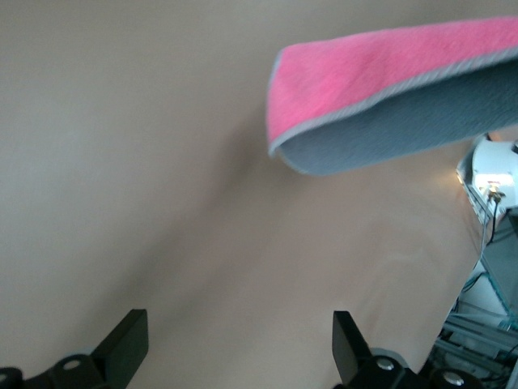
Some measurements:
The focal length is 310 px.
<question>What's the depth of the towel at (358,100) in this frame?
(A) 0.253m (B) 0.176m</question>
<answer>(A) 0.253m</answer>
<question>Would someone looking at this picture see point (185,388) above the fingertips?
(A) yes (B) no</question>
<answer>(B) no</answer>
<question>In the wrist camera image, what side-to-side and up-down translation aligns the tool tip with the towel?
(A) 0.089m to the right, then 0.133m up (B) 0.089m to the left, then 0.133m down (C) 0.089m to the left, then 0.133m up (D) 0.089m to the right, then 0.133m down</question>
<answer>(A) 0.089m to the right, then 0.133m up</answer>
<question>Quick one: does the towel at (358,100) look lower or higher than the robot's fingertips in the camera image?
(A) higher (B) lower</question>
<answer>(A) higher</answer>
